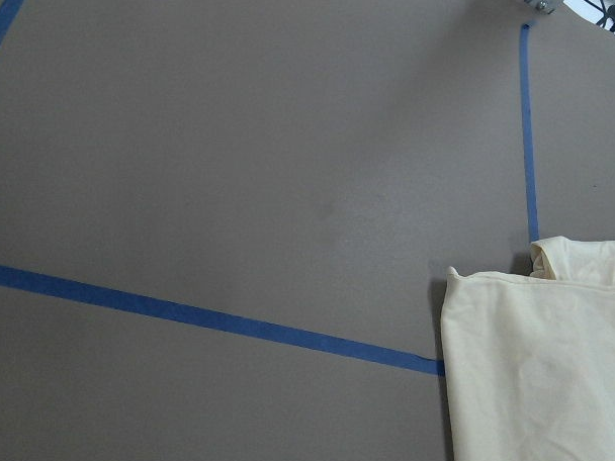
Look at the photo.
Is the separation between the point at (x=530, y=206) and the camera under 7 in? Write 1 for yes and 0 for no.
0
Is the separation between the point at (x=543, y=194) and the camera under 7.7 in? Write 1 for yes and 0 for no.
0
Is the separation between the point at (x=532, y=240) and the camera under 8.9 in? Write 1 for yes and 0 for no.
0
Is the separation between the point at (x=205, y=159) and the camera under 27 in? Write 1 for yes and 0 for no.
1
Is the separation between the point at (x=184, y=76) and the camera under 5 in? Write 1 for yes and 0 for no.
0
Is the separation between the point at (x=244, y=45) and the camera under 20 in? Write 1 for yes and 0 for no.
1
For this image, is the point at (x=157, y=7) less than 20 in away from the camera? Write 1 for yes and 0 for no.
1
